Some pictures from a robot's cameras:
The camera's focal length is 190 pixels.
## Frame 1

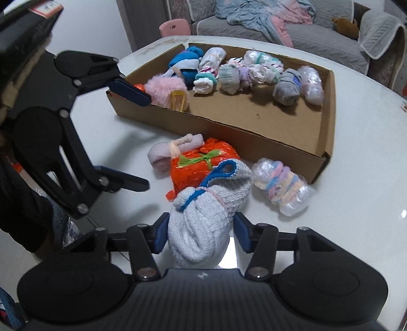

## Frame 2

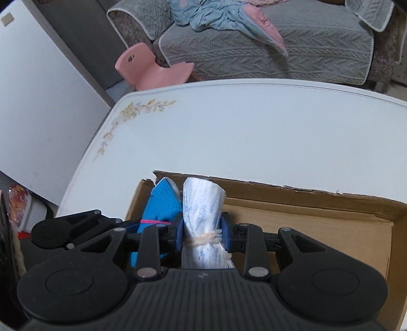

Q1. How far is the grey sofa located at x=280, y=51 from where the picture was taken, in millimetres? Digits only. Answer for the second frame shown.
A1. 630

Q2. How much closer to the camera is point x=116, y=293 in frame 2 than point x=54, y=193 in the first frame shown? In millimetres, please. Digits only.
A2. 44

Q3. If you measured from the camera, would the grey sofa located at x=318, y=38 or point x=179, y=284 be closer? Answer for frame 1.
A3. point x=179, y=284

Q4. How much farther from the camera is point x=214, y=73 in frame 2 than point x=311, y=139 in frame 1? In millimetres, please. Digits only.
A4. 691

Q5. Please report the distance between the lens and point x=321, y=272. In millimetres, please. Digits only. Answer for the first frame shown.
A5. 47

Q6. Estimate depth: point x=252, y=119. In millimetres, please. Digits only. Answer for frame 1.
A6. 225

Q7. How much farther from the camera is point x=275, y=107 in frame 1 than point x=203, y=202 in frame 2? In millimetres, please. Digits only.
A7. 119

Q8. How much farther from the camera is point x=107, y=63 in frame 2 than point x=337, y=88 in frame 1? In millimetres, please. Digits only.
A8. 1158

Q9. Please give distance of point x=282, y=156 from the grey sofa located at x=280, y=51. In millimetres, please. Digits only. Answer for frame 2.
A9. 691

